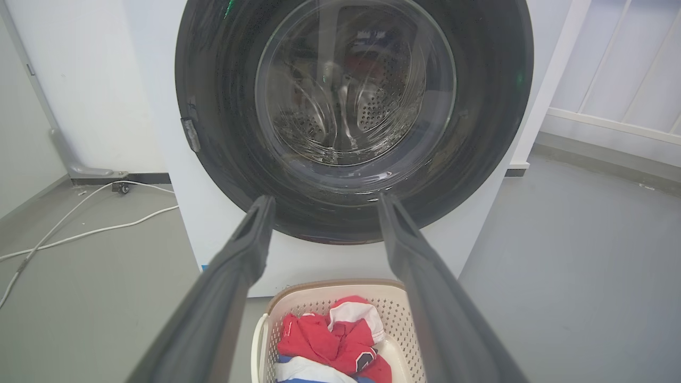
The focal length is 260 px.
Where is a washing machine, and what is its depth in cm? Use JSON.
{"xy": [332, 102], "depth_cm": 43.8}
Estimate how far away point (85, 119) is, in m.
0.90
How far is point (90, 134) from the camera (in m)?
0.94
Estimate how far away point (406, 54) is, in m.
0.39
